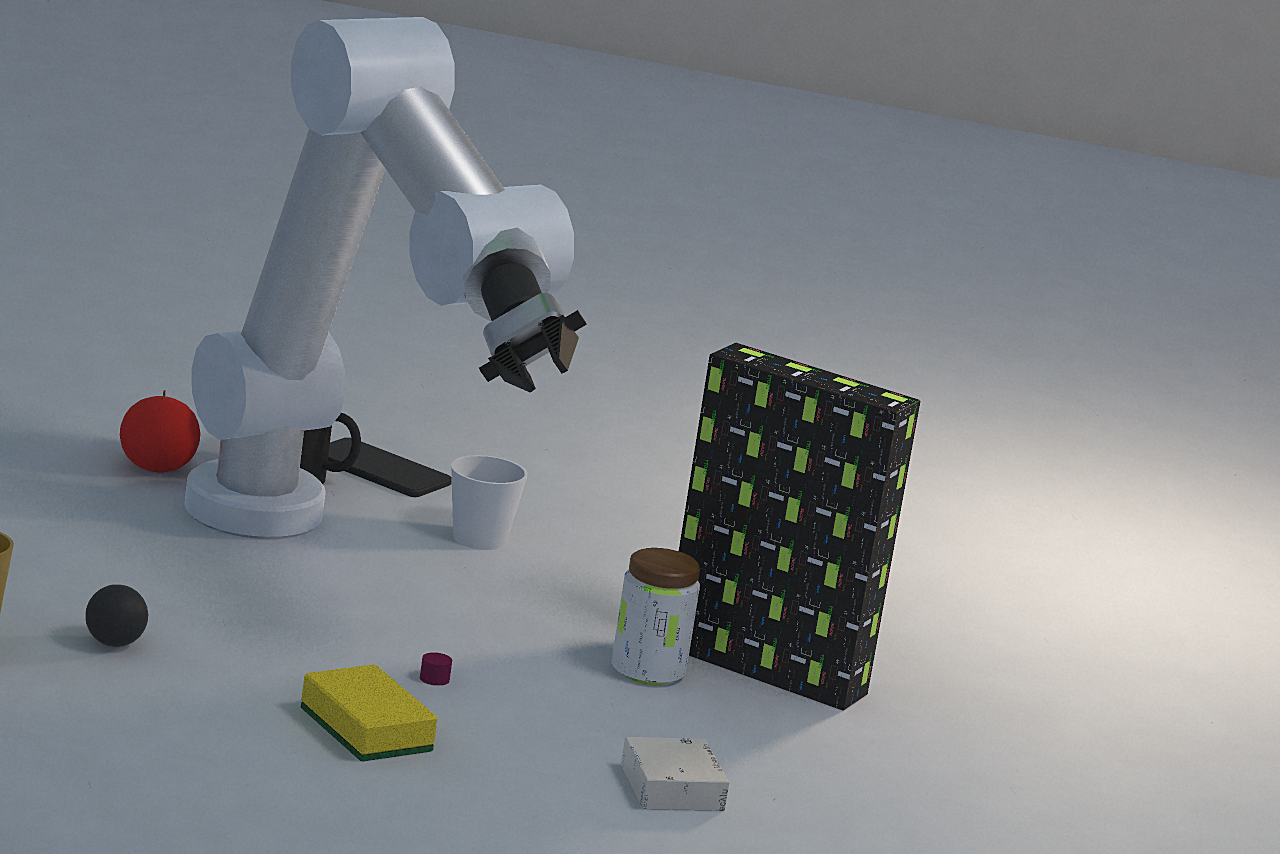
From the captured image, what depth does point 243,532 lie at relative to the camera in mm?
3466

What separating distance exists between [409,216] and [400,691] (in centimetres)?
156.6

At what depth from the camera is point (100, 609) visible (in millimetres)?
3155

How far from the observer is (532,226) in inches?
127.71

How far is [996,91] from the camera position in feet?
17.94

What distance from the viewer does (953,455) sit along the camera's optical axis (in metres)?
4.00

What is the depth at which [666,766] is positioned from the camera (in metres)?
3.05

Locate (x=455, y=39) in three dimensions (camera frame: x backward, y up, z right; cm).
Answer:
(-551.2, 61.1, -29.1)

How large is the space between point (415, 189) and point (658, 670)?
50.2cm

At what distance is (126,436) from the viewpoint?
357.3 centimetres

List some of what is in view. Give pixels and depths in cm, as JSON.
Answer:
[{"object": "ball", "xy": [116, 615], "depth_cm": 315.2}, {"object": "cylinder", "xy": [436, 669], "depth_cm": 319.9}]

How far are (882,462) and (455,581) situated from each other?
48.6 centimetres

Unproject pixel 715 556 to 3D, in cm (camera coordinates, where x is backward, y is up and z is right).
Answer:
(-331.1, -12.3, 7.1)

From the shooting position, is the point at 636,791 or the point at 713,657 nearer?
the point at 636,791

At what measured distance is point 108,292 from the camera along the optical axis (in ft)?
13.51

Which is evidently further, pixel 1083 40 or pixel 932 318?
pixel 1083 40

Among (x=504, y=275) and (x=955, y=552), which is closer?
(x=504, y=275)

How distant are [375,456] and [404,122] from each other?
0.57 m
